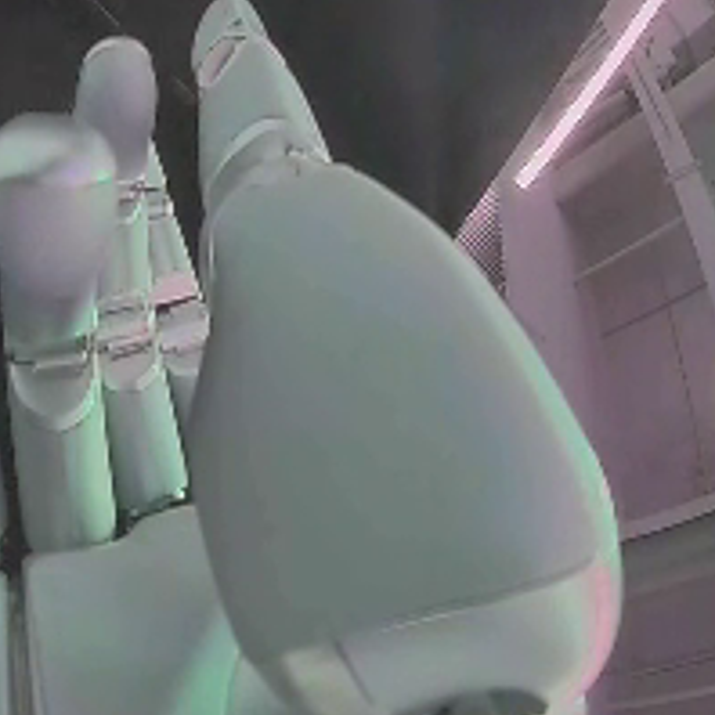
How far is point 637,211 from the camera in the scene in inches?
101.71

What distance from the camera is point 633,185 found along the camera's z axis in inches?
103.35

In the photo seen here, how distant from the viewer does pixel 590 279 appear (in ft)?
9.278

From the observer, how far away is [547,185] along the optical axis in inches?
116.41

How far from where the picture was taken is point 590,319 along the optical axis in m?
2.770

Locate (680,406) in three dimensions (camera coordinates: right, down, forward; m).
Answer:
(1.637, 0.277, 2.260)

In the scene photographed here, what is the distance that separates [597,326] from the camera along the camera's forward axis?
9.066 feet

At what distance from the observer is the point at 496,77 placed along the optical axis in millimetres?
1085

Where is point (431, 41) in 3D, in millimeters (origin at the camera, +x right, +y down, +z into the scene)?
(181, -549, 981)

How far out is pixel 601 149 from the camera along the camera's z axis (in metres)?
2.727

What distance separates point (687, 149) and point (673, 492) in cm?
130.5

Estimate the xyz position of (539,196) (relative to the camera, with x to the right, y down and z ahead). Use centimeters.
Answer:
(111.2, -72.1, 278.1)

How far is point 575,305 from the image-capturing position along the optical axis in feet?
8.704
